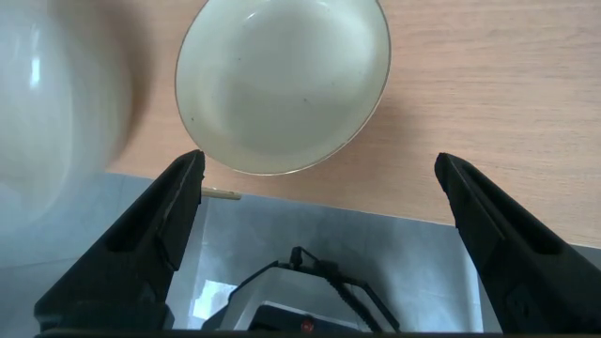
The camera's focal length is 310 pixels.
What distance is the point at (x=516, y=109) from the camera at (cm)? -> 18.5 cm or so.
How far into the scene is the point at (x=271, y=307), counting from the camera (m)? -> Estimated at 0.831 m.
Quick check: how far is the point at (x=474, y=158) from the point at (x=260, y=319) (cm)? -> Close to 80.2 cm.
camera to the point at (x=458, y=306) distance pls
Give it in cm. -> I'd say 79.5 cm.
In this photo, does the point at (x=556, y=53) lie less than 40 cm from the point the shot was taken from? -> yep
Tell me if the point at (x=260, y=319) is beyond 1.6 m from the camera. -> nope
